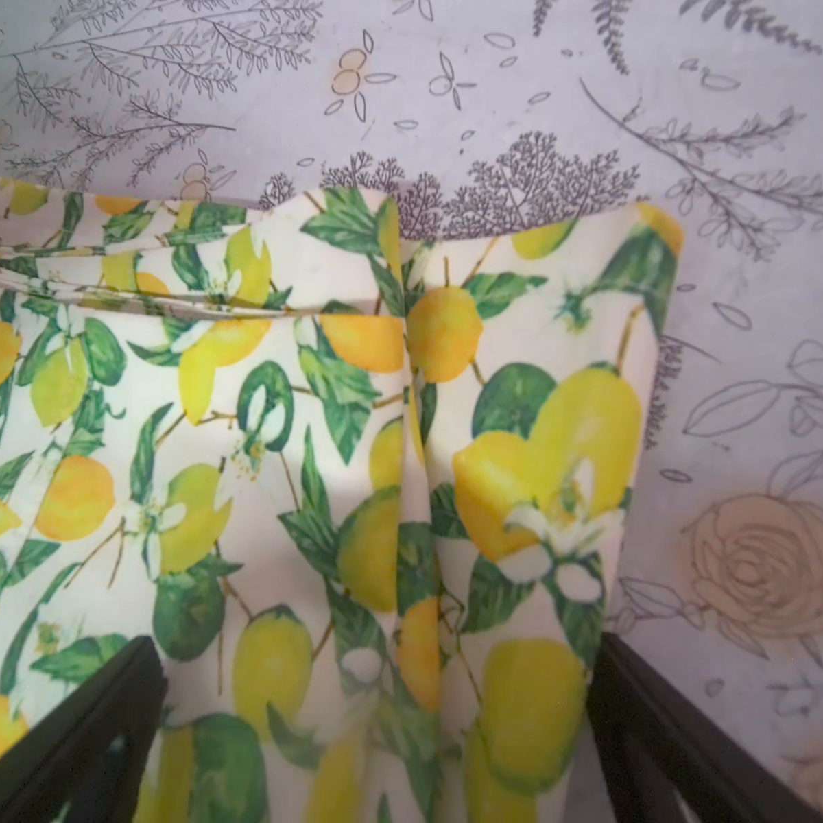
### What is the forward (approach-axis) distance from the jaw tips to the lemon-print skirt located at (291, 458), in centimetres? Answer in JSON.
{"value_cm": 3.2}

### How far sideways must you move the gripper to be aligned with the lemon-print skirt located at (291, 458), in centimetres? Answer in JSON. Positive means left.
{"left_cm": 2.0}

